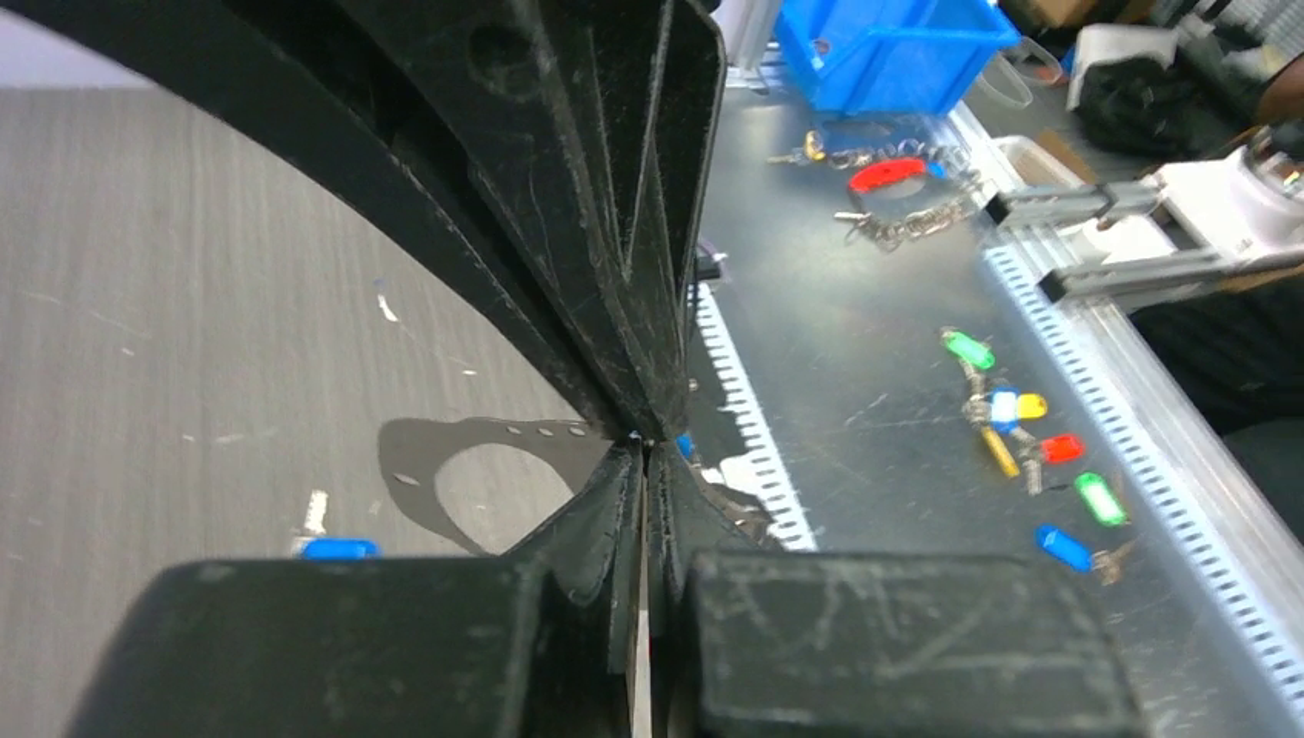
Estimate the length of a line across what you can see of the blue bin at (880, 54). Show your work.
Physical size: about 24.2 cm
Edges: (785, 56), (992, 56)
Apparent size = 992 - 785 = 207 px
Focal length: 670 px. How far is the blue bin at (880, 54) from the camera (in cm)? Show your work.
Depth = focal length * physical size / apparent size = 670 * 24.2 / 207 = 78.3 cm
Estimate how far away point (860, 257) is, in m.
0.681
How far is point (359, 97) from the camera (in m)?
0.084
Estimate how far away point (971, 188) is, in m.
0.776
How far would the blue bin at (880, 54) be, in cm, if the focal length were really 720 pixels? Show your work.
Depth = focal length * physical size / apparent size = 720 * 24.2 / 207 = 84.2 cm
